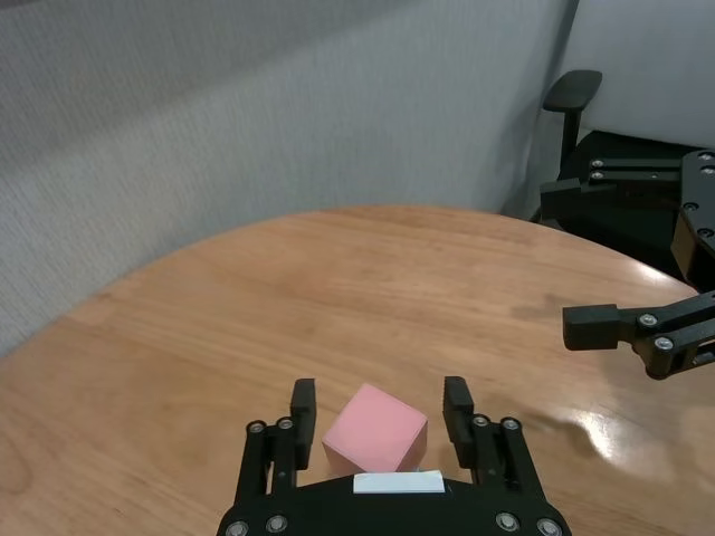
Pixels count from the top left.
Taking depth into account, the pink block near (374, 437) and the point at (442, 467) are 10.0 centimetres apart.
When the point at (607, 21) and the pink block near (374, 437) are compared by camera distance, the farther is the point at (607, 21).
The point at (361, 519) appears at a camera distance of 10.3 centimetres.
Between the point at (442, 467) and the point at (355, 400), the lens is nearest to the point at (355, 400).
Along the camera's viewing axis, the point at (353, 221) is 41.9 centimetres out.
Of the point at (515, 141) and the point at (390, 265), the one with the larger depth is the point at (515, 141).
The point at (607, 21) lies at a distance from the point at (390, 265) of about 99.0 centimetres.
